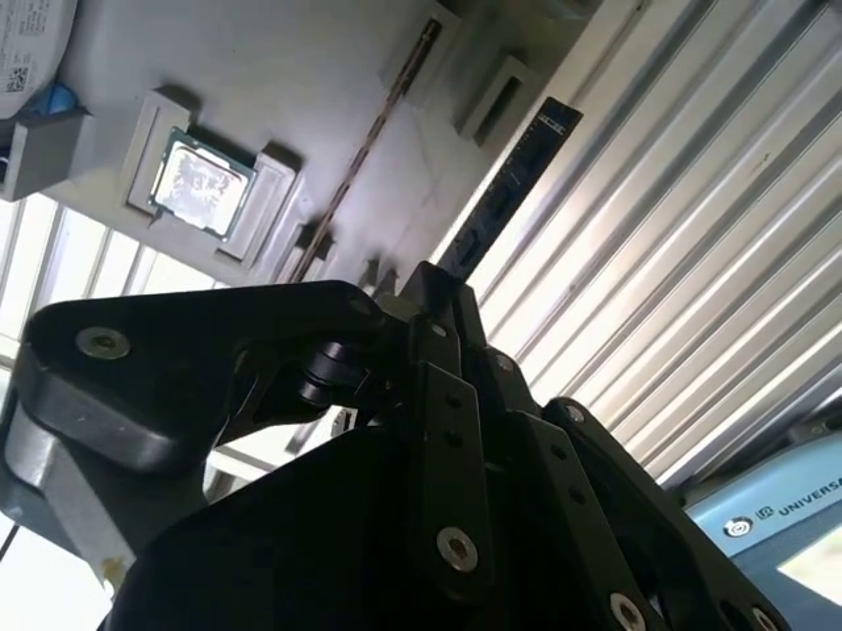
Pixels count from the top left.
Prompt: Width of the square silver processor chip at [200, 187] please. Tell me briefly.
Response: The square silver processor chip at [200, 187] measures 4 cm across.

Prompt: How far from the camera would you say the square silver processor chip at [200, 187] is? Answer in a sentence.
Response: Relative to the camera, the square silver processor chip at [200, 187] sits at a depth of 22 cm.

